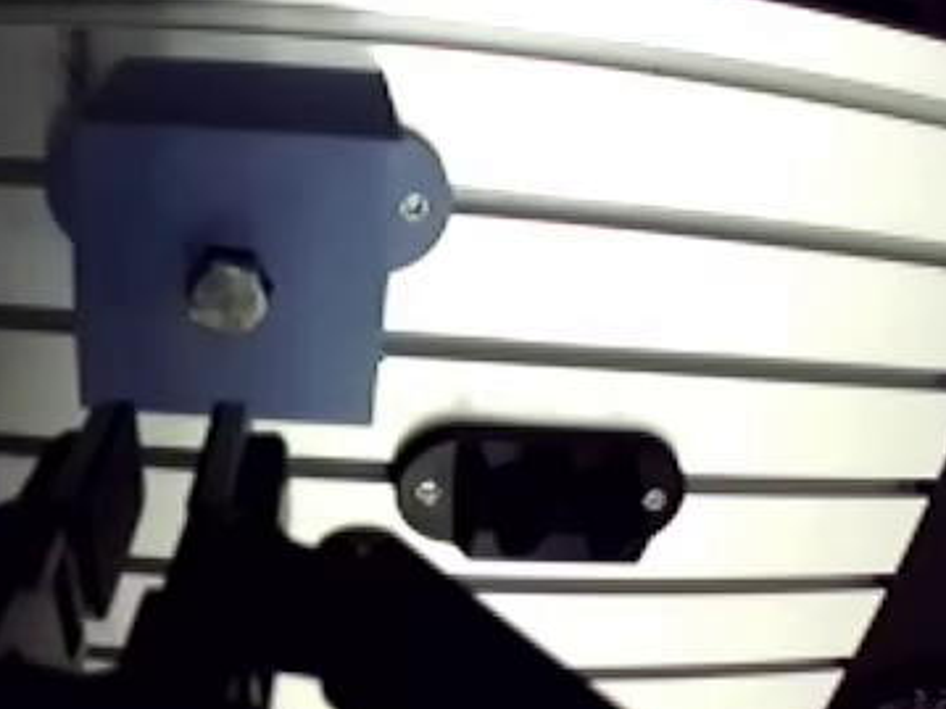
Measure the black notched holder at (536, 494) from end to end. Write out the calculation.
Real span ≈ 10.4 cm
Endpoints: (390, 487), (683, 495)
Span in pixels = √((683 − 390)² + (495 − 487)²) = 293 px
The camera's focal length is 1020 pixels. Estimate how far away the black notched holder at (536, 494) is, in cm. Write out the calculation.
Distance from the camera = focal length × real span ÷ span in pixels = 1020 × 10.4 ÷ 293 = 36.2 cm
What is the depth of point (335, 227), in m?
0.229
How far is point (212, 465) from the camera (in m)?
0.152
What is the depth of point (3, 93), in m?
0.279
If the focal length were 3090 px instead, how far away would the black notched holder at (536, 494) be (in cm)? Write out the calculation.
Distance from the camera = focal length × real span ÷ span in pixels = 3090 × 10.4 ÷ 293 = 109.7 cm
